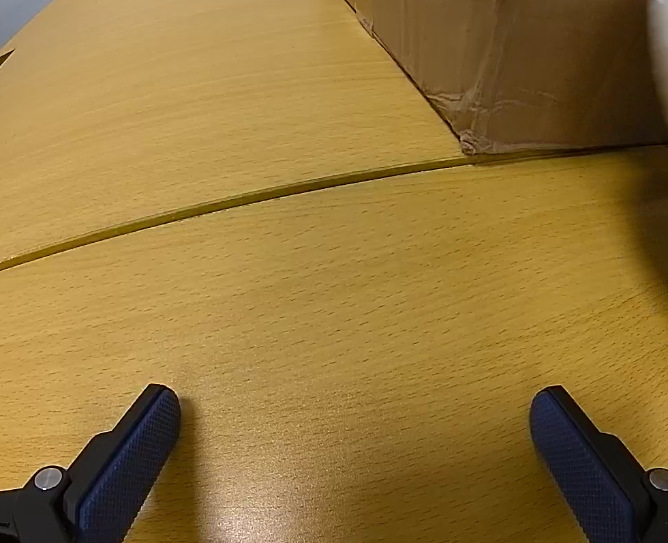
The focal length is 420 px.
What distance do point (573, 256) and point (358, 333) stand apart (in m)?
0.09

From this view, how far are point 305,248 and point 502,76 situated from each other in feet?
0.34

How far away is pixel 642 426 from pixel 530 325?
0.184 ft

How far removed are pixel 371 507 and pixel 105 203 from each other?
168 mm

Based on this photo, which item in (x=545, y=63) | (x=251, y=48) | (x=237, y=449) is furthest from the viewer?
(x=251, y=48)

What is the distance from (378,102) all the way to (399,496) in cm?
18.5

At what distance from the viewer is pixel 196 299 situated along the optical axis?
14.4cm

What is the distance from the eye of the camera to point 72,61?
285mm

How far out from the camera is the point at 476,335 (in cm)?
13.2

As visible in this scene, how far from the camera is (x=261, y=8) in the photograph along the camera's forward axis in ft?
1.01

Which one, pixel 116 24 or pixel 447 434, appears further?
pixel 116 24

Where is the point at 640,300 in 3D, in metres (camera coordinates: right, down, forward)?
(0.122, 0.012, 0.135)

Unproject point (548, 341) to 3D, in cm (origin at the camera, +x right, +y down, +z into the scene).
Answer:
(7.3, 2.4, 12.9)

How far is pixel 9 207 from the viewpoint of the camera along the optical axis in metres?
0.18

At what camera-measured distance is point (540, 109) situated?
0.16m

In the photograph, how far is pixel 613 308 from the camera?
13.4 centimetres

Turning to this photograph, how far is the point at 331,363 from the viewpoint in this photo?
0.13 m

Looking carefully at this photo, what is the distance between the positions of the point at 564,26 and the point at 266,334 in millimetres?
161

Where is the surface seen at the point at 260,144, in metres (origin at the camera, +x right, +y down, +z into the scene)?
(-0.036, -0.060, 0.191)

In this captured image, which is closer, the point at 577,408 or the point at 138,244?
the point at 577,408

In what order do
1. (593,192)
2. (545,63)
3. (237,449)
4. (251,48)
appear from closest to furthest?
(237,449) → (545,63) → (593,192) → (251,48)

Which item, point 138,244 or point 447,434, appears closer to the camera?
point 447,434

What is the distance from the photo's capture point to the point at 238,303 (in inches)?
5.61
